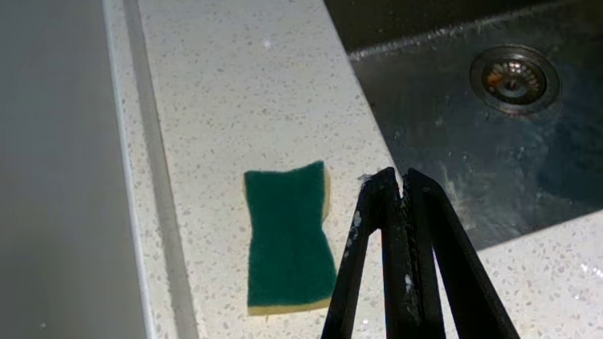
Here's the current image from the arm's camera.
Give me the direct distance from the point at <401, 57> to the point at <519, 262>. I need it in cm. Just the number. 45.8
Give me the direct distance from the point at <252, 306> to the point at <124, 171>. I need it in cm. Just the number. 11.4
Give me the direct distance from the point at <143, 235> to the point at <380, 63>. I need it in cm. Just the number. 49.6
Depth to the point at <233, 63>, please. I need it in cm. Just the number. 43.4
Would you say the point at <252, 306> lies more than 80 cm from where the camera is? True or false? false
